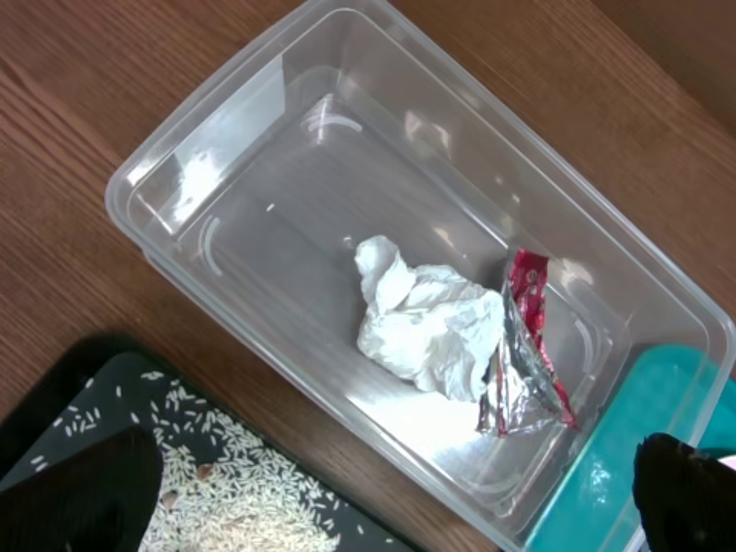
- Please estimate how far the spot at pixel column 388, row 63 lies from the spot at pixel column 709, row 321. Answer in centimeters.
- 24.9 centimeters
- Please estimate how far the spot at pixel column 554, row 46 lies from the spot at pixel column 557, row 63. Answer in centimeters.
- 1.6 centimeters
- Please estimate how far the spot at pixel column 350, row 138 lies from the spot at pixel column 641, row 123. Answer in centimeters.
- 26.2 centimeters
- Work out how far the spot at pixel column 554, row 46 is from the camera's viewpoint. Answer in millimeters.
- 419 millimeters
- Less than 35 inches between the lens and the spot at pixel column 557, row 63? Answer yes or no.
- Yes
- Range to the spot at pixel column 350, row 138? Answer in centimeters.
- 36.4 centimeters
